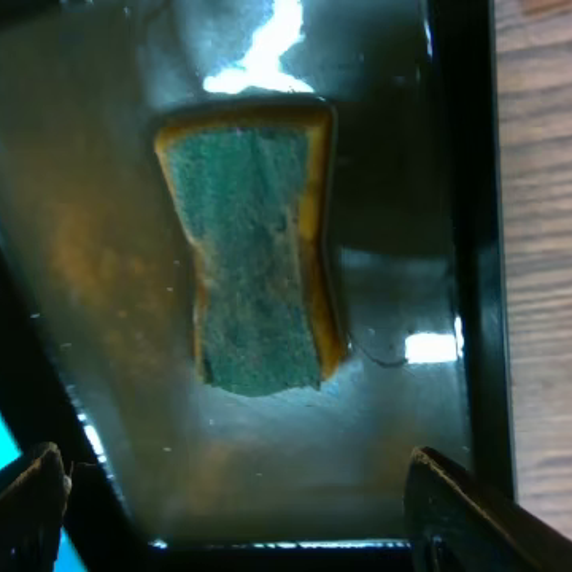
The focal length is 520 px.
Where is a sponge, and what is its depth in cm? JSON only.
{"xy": [242, 153], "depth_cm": 15.3}
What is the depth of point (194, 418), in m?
0.24
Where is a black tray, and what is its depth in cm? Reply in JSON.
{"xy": [393, 57], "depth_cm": 15.6}
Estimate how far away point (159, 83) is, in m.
0.17
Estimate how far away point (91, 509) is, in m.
0.25
